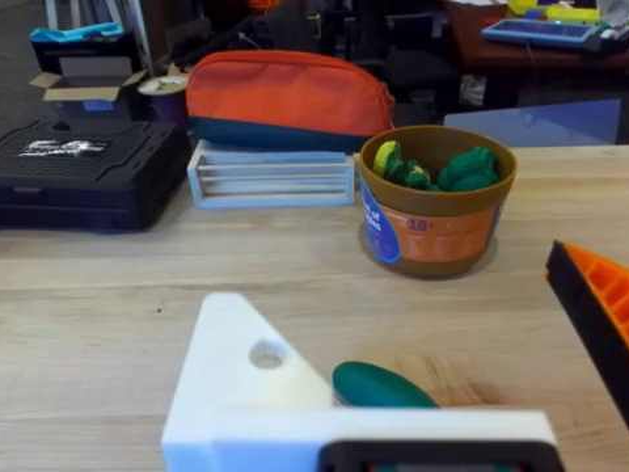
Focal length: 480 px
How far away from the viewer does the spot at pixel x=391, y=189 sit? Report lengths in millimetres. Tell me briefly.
From where the picture was taken, the spot at pixel x=391, y=189 is about 393 mm away.
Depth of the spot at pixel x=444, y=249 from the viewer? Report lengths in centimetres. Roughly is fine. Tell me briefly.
The z-distance from the camera to the spot at pixel x=444, y=249 is 41 cm.
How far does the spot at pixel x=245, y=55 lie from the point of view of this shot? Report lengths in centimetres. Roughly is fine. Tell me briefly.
The z-distance from the camera to the spot at pixel x=245, y=55 is 56 cm.
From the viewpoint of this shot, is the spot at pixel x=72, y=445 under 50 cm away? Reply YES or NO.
YES
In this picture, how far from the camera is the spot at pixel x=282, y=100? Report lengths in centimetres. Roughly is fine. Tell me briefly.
Seen from the camera, the spot at pixel x=282, y=100 lies at a depth of 55 cm.
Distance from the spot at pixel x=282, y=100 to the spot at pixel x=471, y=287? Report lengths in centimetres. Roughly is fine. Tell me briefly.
Between the spot at pixel x=471, y=287 and the spot at pixel x=282, y=100, the distance is 30 cm.
